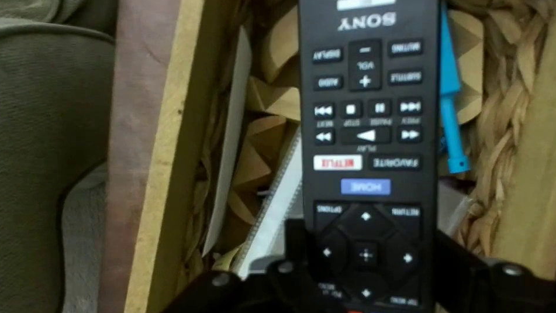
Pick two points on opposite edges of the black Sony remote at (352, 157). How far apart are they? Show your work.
Real size ≈ 4.4 cm
Opposite edges: (303, 157), (435, 157)
Apparent size = 435 − 303 = 132 px
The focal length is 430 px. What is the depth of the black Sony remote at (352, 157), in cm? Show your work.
Depth = focal length × real size / apparent size = 430 × 4.4 / 132 = 14.3 cm
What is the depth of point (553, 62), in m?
0.214
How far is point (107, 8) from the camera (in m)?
0.516
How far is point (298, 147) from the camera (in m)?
0.245
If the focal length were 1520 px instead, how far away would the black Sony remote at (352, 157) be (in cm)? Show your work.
Depth = focal length × real size / apparent size = 1520 × 4.4 / 132 = 50.7 cm
